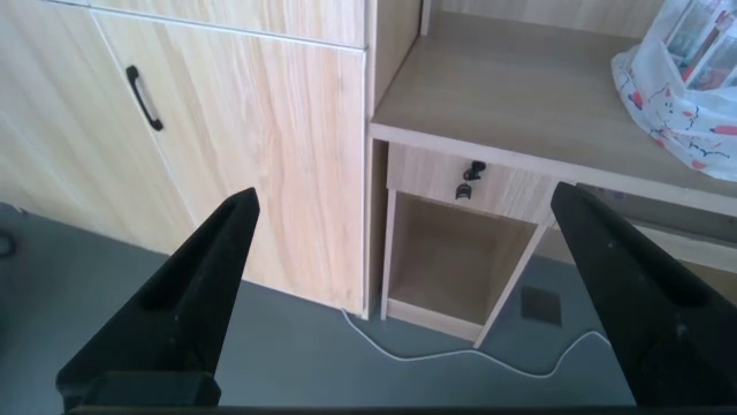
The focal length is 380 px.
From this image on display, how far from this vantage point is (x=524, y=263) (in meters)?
0.712

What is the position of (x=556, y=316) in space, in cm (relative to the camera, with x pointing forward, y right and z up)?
(105.5, 53.7, -28.3)

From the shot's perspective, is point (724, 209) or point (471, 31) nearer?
point (724, 209)

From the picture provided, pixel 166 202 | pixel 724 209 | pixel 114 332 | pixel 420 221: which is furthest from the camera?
pixel 420 221

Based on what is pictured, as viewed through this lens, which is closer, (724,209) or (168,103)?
(724,209)

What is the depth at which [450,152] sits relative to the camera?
1.789ft

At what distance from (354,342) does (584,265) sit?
0.954 m

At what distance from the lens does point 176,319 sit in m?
0.079

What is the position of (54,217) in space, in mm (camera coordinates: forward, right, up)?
(1093, -912, -2)

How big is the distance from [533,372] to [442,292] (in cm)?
31.3

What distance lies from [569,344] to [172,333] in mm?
1153

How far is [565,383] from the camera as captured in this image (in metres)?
0.956

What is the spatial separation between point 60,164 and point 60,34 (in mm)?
393

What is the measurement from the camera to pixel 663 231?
1.846 feet

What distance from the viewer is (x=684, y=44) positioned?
1.687 ft

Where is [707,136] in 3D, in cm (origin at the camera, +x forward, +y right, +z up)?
(48.3, 44.3, 10.4)

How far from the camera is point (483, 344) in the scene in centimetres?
101.0

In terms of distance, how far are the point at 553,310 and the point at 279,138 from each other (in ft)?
2.950

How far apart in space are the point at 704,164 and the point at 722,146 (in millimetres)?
29

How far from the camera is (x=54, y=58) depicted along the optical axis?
631 millimetres

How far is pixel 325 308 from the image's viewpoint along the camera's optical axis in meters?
1.057

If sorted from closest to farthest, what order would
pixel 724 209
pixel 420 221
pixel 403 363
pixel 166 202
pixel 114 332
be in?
1. pixel 114 332
2. pixel 724 209
3. pixel 166 202
4. pixel 403 363
5. pixel 420 221
